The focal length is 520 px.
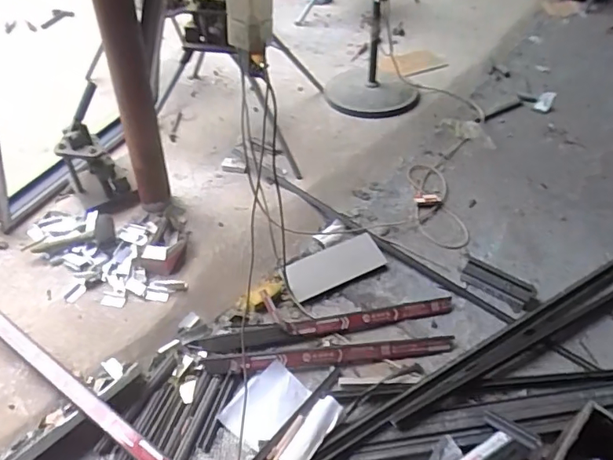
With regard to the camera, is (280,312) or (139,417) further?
(280,312)

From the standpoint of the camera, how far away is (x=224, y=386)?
141.4 centimetres

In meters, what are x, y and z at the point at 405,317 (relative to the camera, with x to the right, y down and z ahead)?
(0.309, 0.273, 1.628)

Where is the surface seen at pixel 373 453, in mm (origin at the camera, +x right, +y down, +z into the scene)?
(169, 566, 1321)

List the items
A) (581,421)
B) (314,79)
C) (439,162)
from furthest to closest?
(314,79), (439,162), (581,421)

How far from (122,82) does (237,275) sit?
67.2 centimetres

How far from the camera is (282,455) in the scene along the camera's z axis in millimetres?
1279

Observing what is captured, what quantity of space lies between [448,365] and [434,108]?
4.158 ft

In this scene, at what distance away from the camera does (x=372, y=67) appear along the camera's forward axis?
2.613 meters

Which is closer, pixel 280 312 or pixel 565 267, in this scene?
pixel 280 312

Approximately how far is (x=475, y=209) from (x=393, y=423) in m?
0.934

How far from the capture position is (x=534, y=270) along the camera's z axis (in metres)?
1.809

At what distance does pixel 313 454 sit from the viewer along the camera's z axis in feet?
4.234

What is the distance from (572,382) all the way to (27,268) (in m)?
1.687

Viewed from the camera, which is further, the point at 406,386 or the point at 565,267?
the point at 565,267

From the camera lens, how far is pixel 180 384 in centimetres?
141.2

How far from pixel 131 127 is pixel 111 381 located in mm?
772

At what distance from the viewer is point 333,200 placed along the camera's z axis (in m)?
1.966

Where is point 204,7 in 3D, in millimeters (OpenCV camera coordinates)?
(-350, -763, 1788)

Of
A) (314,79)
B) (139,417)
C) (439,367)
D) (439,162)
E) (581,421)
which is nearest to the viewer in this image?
(581,421)

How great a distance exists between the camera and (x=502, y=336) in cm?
157.6

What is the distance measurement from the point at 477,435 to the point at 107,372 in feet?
3.215

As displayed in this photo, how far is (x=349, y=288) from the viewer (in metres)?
1.671
